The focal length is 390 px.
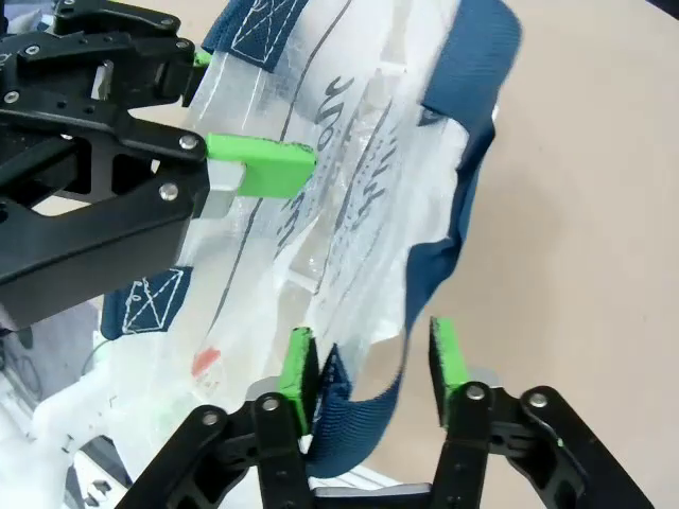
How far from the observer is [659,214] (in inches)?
10.55

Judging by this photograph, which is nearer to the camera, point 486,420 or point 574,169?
point 486,420

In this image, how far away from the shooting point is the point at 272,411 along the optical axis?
3.85 inches

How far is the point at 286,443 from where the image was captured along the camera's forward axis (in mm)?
85

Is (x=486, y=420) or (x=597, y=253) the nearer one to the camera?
(x=486, y=420)

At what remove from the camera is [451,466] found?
0.07 meters

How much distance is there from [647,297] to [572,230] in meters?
0.10

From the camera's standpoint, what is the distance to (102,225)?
0.286 ft

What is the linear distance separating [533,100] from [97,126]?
35.1 centimetres

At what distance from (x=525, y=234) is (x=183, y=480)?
33.8cm

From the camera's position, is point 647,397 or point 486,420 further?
point 647,397

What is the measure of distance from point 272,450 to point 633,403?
0.40 meters

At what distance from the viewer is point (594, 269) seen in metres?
0.30

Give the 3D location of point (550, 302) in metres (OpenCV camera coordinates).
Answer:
(0.203, 0.034, 0.324)

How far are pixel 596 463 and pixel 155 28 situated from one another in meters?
0.21

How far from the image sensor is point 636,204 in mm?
278

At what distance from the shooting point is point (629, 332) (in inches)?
11.50

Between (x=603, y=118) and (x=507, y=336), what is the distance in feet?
0.76

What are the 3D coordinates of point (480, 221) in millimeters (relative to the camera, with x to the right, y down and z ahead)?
(137, -42, 343)

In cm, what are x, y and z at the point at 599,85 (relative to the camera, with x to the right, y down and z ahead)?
(25.3, -17.2, 27.6)

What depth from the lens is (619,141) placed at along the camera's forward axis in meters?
0.28
